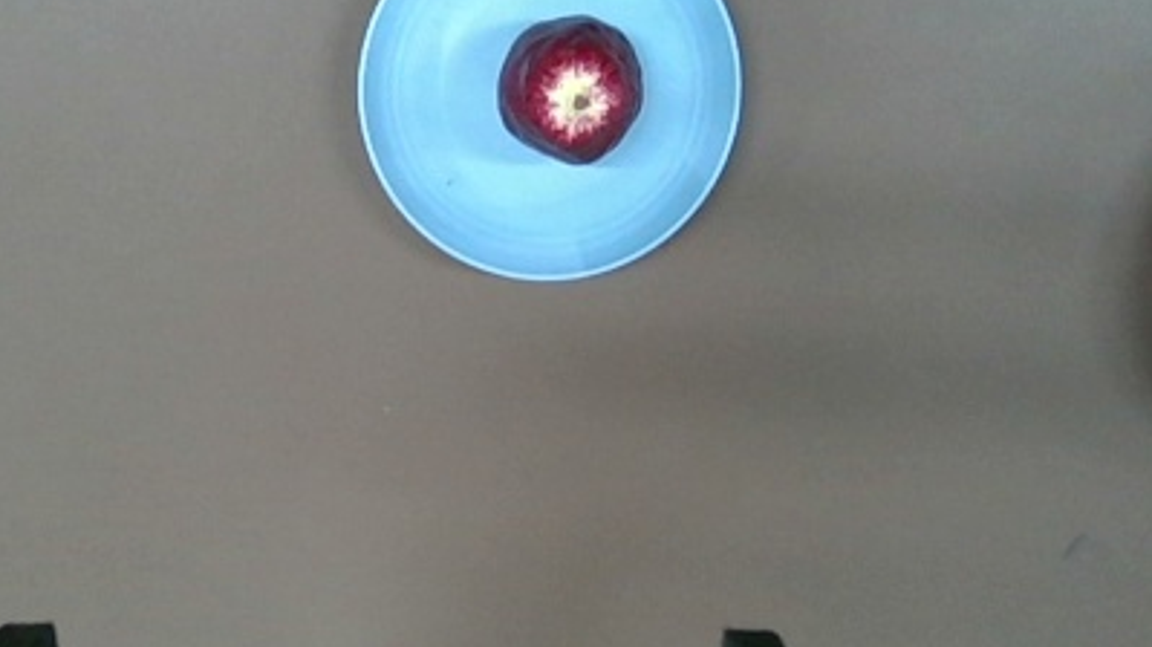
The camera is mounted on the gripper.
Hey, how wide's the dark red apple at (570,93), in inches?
~2.7 inches
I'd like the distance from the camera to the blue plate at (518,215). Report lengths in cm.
~61.3 centimeters
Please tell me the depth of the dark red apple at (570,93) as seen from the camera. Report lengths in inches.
~20.6 inches
